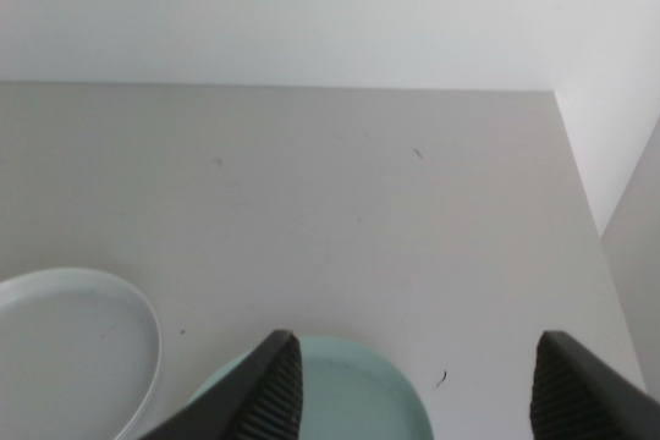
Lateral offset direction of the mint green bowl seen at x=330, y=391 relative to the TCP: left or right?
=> left
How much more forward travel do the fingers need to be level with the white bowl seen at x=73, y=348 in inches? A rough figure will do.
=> ~11 in
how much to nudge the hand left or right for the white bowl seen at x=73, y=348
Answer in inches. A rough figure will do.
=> left 10 in
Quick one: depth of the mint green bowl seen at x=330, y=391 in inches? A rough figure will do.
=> ~17 in
